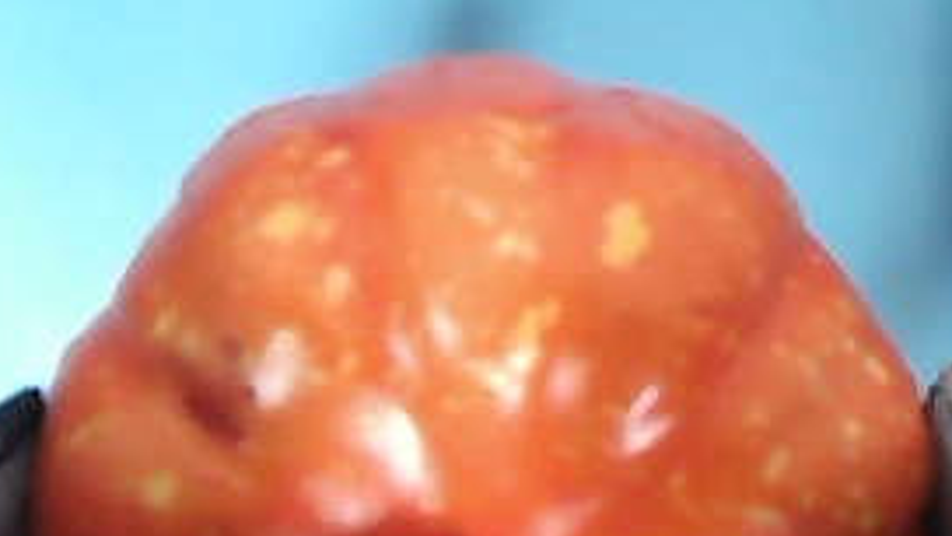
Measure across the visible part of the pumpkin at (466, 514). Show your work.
Physical size ≈ 6.5 cm
Opposite edges: (40, 514), (922, 514)
Size in the image = 922 − 40 = 882 px
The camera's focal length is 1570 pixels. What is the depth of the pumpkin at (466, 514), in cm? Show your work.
Depth = focal length × physical size / size in the image = 1570 × 6.5 / 882 = 11.6 cm
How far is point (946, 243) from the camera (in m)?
0.217
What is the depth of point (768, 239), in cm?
11.7
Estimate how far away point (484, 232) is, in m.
0.109
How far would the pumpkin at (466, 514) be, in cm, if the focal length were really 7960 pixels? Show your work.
Depth = focal length × physical size / size in the image = 7960 × 6.5 / 882 = 58.7 cm
